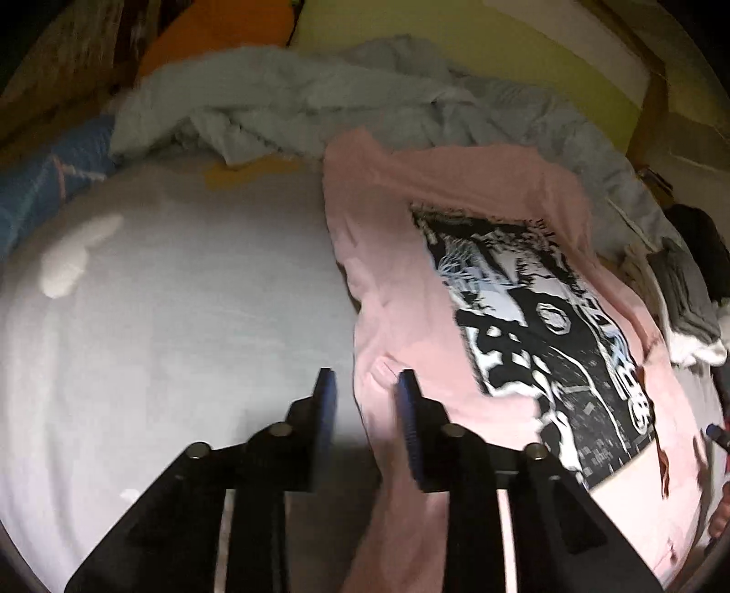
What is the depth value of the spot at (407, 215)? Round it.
about 0.30m
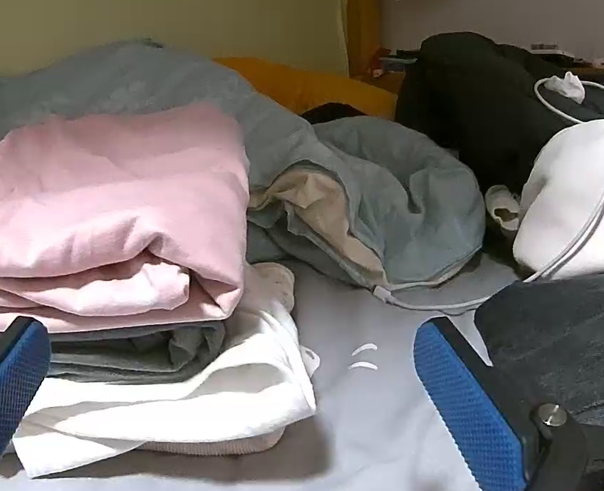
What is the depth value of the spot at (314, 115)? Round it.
about 0.77m
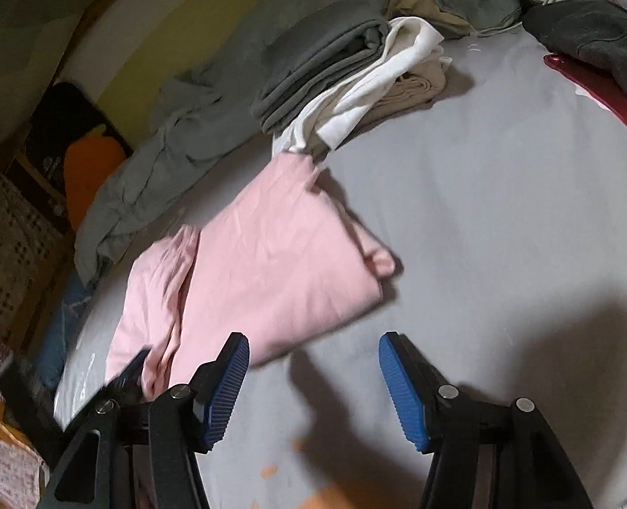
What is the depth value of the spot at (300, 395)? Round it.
about 0.12m
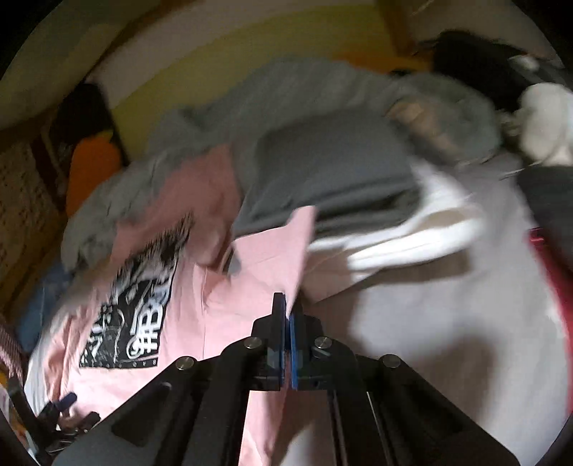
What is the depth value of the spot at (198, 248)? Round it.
about 0.33m
